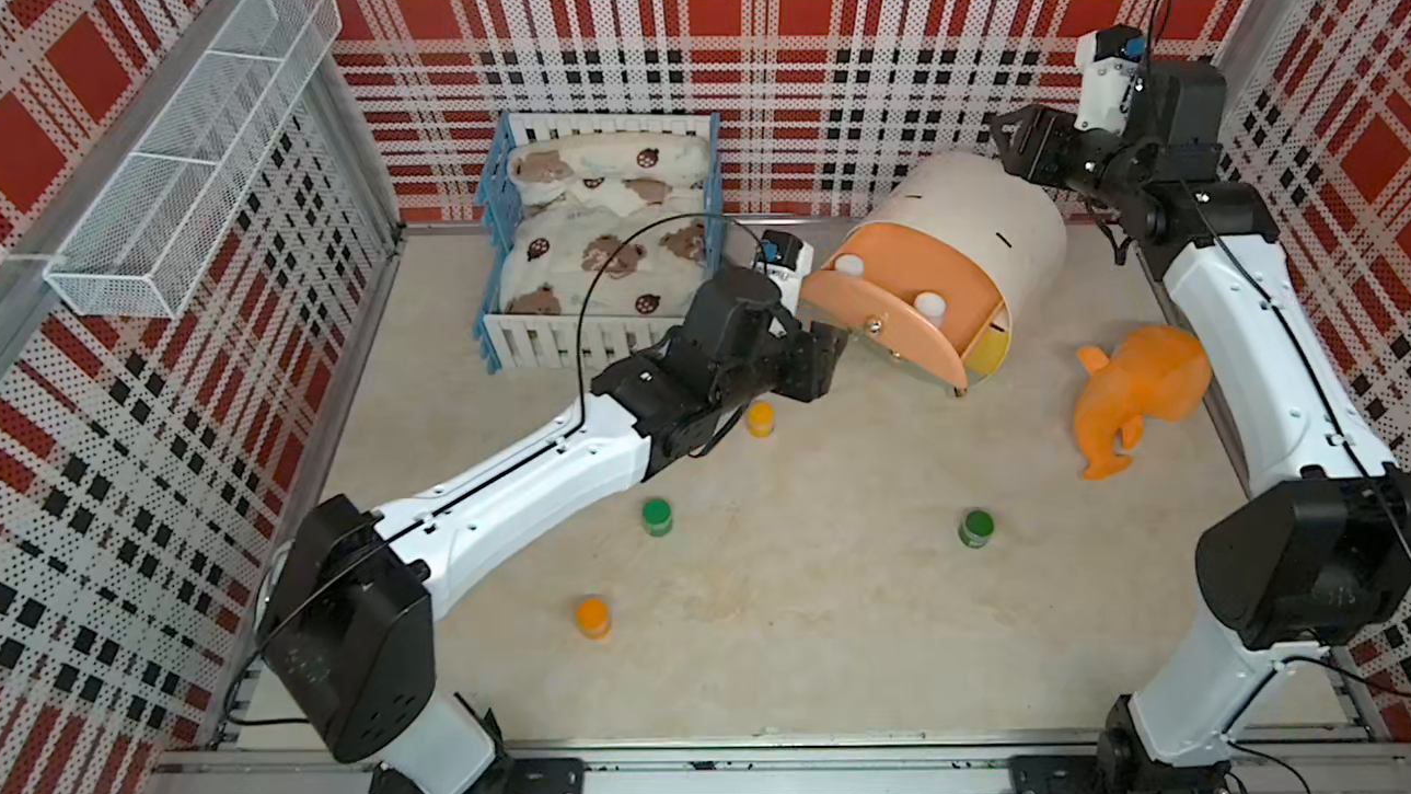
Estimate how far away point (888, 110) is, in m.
1.147
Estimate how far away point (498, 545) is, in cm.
48.8
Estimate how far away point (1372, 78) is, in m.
0.844
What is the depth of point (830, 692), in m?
0.819
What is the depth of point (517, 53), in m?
1.068
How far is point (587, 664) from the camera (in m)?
0.835
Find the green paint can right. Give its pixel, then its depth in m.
(978, 530), 0.897 m
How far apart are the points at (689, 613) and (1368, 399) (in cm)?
75.8
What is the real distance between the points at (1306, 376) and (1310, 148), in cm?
57.8
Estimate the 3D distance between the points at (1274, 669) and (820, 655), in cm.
43.0
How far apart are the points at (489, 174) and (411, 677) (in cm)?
70.8
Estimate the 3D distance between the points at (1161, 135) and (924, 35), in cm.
49.3
